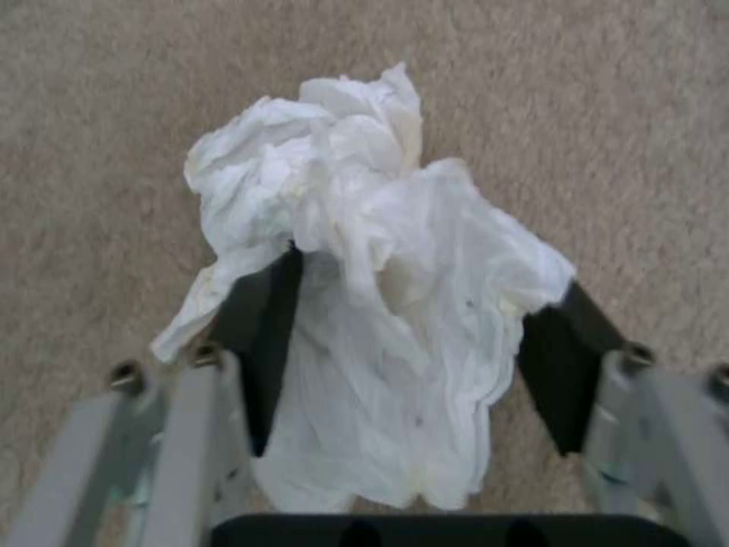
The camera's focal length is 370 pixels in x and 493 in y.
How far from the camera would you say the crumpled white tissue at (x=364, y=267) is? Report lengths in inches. 3.8
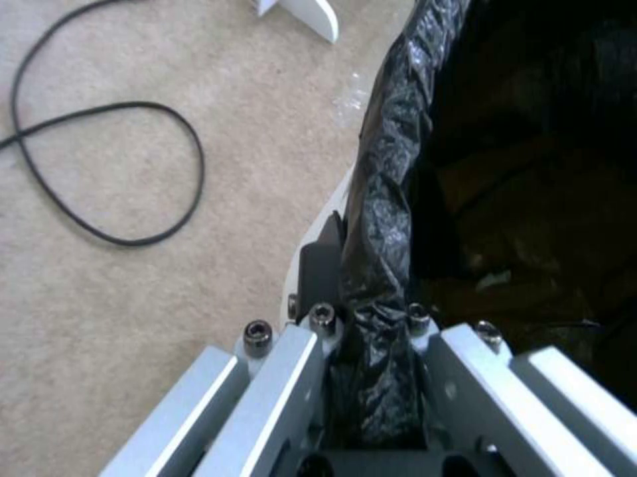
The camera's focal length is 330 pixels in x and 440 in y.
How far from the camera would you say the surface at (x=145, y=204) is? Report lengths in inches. 17.9
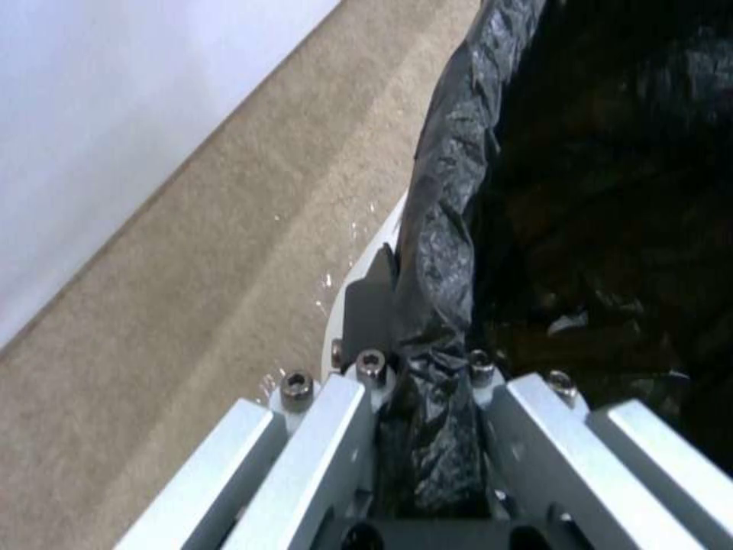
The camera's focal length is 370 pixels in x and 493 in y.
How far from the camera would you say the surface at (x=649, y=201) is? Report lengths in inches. 8.0
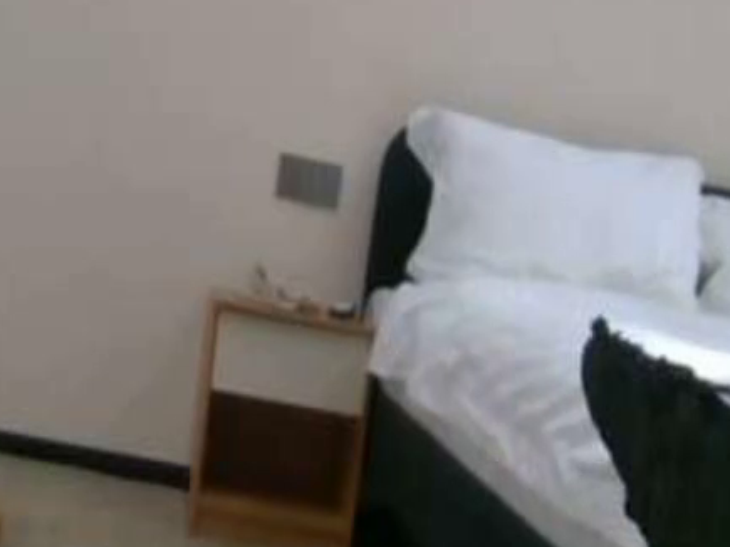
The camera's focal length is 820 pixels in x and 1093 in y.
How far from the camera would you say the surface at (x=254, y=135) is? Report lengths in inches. 86.0
